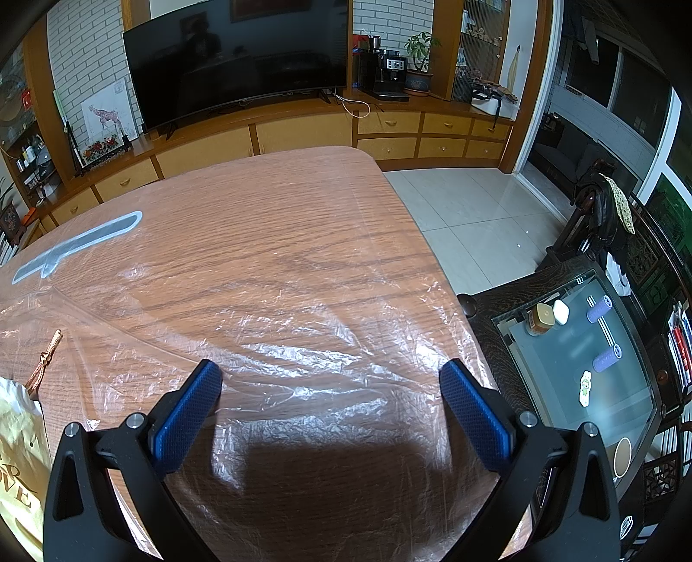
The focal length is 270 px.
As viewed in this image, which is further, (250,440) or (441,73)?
(441,73)

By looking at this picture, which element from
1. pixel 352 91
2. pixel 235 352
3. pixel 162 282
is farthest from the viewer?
pixel 352 91

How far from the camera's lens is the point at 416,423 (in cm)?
9.8

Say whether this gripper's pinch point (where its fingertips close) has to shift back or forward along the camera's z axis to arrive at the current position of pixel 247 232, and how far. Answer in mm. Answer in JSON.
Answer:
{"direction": "forward", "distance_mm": 34}

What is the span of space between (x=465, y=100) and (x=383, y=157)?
3.106ft

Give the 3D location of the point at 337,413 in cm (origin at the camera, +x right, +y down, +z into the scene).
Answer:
(0.2, 5.0, 10.1)

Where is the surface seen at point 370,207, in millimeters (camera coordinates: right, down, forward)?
(25, -58, 177)

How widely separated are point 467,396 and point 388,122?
165.3 cm

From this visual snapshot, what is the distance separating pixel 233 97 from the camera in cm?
110.6

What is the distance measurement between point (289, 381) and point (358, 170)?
17.7 centimetres

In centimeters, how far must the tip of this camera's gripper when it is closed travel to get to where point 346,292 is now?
3.7

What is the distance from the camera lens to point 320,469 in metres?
0.088

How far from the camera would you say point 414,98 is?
4.580ft

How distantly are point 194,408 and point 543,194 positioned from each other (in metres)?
2.509

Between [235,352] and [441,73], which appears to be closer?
[235,352]

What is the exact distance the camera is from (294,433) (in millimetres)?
96

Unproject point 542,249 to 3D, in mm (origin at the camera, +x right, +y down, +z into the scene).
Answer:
(1275, -257, 1252)

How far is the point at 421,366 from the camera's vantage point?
0.113 m

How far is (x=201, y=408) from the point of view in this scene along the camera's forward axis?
0.286 ft

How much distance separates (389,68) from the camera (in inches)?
44.57

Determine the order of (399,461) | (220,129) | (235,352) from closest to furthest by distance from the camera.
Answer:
1. (399,461)
2. (235,352)
3. (220,129)

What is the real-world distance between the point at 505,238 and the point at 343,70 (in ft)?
4.423

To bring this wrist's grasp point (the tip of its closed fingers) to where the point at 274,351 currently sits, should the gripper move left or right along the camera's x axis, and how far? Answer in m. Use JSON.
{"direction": "left", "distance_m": 0.028}

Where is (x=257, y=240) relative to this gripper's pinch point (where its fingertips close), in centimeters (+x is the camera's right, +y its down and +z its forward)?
(-4.8, -6.8, 2.9)

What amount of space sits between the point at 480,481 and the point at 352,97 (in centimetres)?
172.3

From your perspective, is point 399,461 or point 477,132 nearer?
point 399,461

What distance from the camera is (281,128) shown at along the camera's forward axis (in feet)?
3.960
